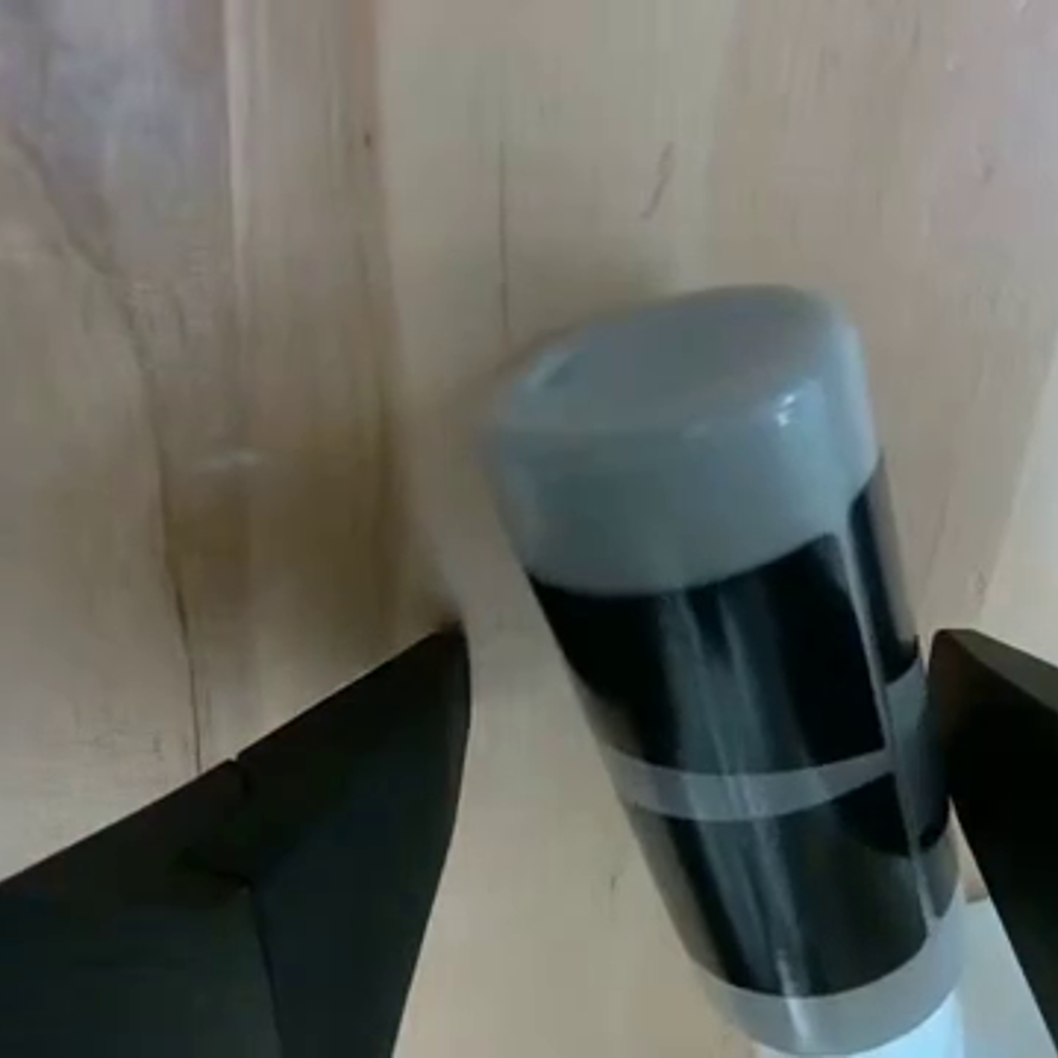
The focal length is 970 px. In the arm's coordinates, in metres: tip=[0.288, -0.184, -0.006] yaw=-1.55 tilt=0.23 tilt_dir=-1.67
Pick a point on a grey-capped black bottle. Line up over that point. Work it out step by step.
Grey-capped black bottle: at (721, 706)
Going straight down, the gripper lands at: (728, 688)
Offset right in the image ≈ -0.010 m
Offset up in the image ≈ 0.014 m
Image right, in the arm's axes = (cos(yaw), sin(yaw)) = (cos(-1.55), sin(-1.55)) = (0.021, -1.000)
Image up, in the arm's axes = (-sin(yaw), cos(yaw)) = (1.000, 0.021)
Move = offset right * image right + offset up * image up = -0.010 * (0.021, -1.000) + 0.014 * (1.000, 0.021) = (0.014, 0.010) m
Target = tip + move = (0.288, -0.184) + (0.014, 0.010) = (0.302, -0.174) m
Length of the move = sqrt(0.014^2 + 0.010^2) = 0.017 m
Lined up before moving (within 0.02 m)? 0.017 < 0.02, so yes
